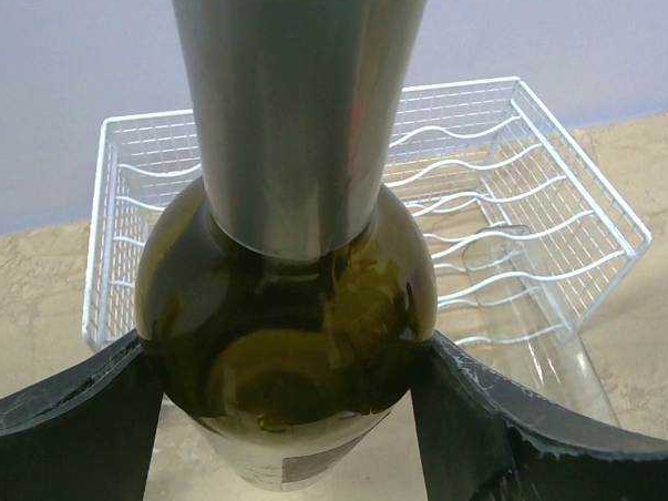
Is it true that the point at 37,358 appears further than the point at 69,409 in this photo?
Yes

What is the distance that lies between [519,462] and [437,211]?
47.4 centimetres

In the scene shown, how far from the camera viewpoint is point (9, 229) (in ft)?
1.60

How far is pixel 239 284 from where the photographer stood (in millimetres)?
91

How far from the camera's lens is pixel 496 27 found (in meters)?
0.50

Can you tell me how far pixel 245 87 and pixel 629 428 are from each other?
0.45 metres

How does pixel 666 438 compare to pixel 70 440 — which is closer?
pixel 70 440

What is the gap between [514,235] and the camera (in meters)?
0.50

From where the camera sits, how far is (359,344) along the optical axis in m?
0.10

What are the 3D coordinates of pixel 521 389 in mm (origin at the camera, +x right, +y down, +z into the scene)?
(37, 27, 94)

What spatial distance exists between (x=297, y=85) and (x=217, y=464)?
359 millimetres

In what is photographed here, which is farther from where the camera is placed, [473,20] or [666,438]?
[473,20]

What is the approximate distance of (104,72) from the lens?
1.322ft

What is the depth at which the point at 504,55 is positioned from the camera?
528mm

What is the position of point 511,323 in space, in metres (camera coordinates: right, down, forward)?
(0.164, 0.068, 0.448)

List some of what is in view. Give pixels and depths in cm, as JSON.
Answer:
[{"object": "green wine bottle", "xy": [281, 306], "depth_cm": 9.2}]

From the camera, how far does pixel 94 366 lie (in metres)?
0.10

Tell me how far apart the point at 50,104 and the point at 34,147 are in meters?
0.05
